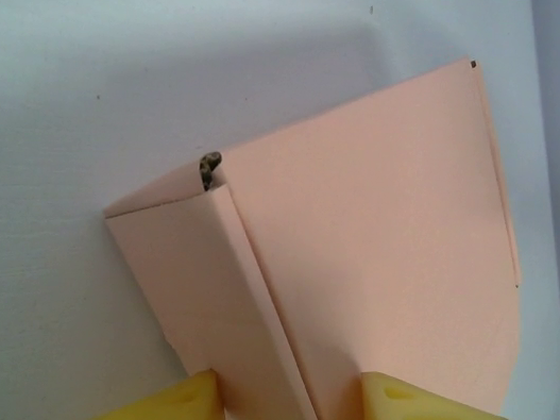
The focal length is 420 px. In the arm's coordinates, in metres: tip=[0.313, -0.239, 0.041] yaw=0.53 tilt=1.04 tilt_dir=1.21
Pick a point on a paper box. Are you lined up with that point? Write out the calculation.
Paper box: at (386, 254)
Going straight down, the gripper lands at: (285, 398)
Error right in the picture ≈ 0.022 m
Error up in the picture ≈ 0.032 m
Picture right, in the arm's axes = (cos(yaw), sin(yaw)) = (cos(0.53), sin(0.53)) = (0.863, 0.506)
Picture up, in the arm's axes = (-sin(yaw), cos(yaw)) = (-0.506, 0.863)
Move = error right * picture right + error up * picture up = 0.022 * (0.863, 0.506) + 0.032 * (-0.506, 0.863) = (0.003, 0.039) m
Target = tip + move = (0.313, -0.239) + (0.003, 0.039) = (0.316, -0.200) m
Distance to move = sqrt(0.003^2 + 0.039^2) = 0.039 m
Lined up (within 0.02 m)? 0.039 >= 0.02, so no
